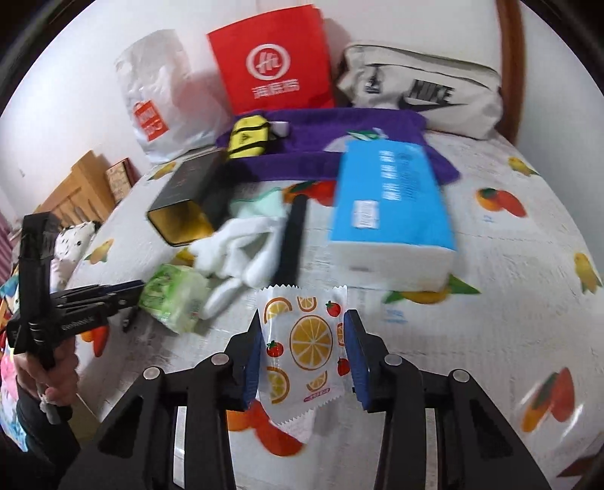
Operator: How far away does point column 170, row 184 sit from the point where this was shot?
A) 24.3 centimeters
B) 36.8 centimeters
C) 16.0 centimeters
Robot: A) 24.3 centimeters
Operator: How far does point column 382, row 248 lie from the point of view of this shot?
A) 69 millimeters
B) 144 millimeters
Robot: B) 144 millimeters
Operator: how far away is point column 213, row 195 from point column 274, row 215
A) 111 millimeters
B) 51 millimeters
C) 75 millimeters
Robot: C) 75 millimeters
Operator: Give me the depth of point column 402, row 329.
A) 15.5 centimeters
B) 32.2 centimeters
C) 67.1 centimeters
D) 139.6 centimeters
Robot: A) 15.5 centimeters
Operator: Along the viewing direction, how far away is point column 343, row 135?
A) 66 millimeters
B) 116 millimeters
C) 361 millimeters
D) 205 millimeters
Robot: C) 361 millimeters
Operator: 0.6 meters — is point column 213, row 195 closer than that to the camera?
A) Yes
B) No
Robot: A) Yes
